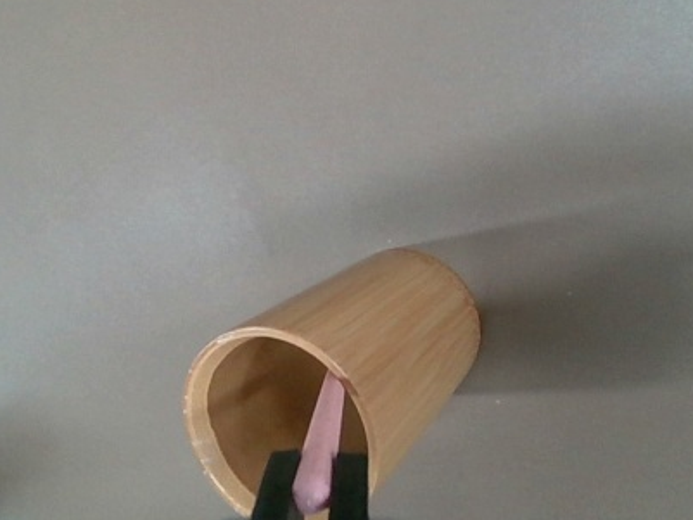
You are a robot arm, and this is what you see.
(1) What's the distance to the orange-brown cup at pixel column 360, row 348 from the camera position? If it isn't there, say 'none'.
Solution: The camera is 9.6 in from the orange-brown cup at pixel column 360, row 348.
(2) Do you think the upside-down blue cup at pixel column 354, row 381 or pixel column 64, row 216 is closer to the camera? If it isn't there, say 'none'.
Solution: none
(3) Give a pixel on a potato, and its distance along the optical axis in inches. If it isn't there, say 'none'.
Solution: none
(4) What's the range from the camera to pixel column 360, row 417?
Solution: Close to 9.1 in.
